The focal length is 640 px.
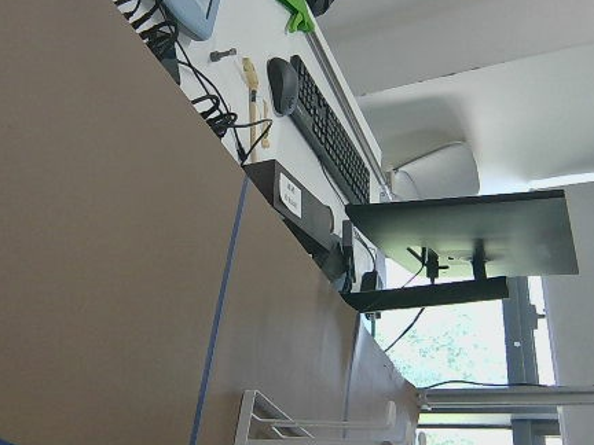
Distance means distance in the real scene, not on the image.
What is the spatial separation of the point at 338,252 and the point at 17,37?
83.6 cm

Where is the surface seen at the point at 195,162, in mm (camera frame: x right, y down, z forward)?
(-110, -65, 690)

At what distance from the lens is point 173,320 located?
0.615 m

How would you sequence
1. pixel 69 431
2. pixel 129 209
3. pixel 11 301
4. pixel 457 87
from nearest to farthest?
1. pixel 11 301
2. pixel 69 431
3. pixel 129 209
4. pixel 457 87

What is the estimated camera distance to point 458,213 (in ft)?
3.241

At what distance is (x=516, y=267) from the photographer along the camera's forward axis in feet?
4.104

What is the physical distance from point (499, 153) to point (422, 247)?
1586 millimetres

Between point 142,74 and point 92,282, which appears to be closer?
point 92,282

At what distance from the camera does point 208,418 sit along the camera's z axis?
0.648 meters

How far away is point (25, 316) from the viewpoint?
1.467 feet

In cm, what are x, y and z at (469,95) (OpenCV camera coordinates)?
(61.7, -45.8, 235.1)

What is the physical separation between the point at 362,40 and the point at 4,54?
7.204ft

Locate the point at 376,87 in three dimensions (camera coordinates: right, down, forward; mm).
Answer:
(290, -500, 2384)

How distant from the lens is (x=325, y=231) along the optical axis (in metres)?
1.130

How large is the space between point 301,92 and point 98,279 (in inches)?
31.63

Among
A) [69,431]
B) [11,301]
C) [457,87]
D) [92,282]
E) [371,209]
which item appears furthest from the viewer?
[457,87]

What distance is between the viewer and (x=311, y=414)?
881 mm

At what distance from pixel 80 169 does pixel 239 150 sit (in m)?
0.501

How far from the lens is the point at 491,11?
233.2 centimetres

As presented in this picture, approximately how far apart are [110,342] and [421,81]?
197.7cm

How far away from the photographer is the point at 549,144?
8.341 ft

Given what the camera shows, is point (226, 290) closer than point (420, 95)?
Yes
